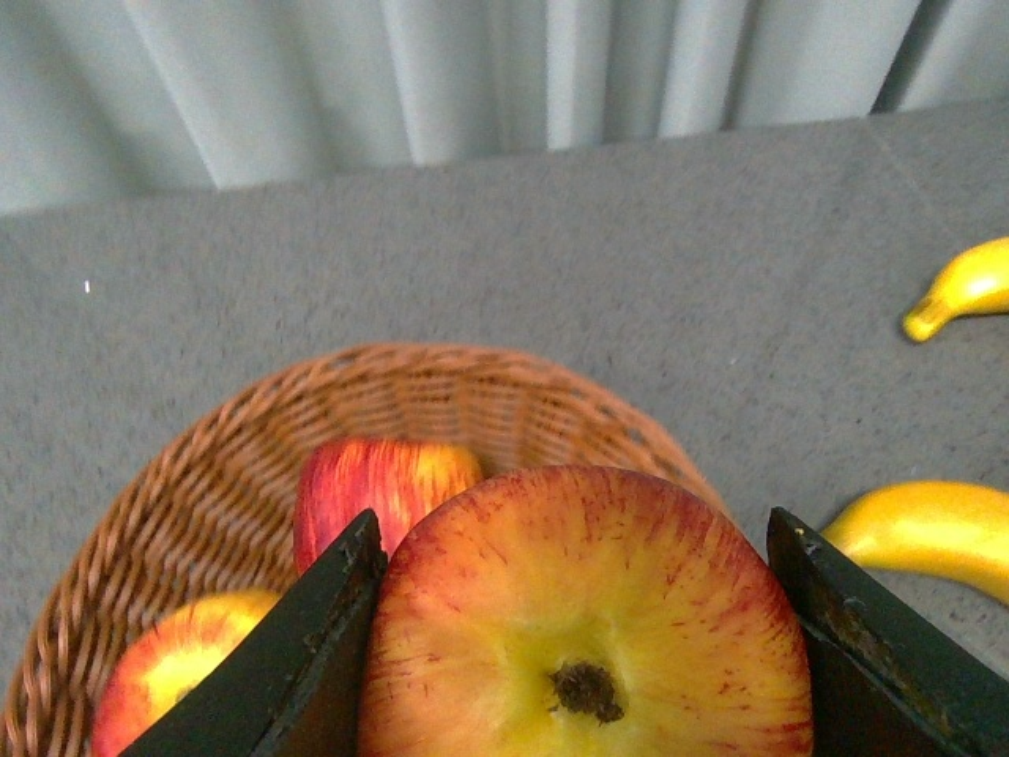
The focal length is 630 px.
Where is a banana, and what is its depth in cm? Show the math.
Location: (943, 529)
Endpoints: (914, 571), (936, 481)
Apparent size = sqrt((936 - 914)**2 + (571 - 481)**2) = 93 px
True size ~ 3.8 cm
Depth = focal length * true size / apparent size = 630 * 3.8 / 93 = 25.7 cm
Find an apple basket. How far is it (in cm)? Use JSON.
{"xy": [197, 527], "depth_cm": 24.3}
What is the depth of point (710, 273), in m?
0.371
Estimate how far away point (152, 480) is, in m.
0.232
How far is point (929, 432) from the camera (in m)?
0.303
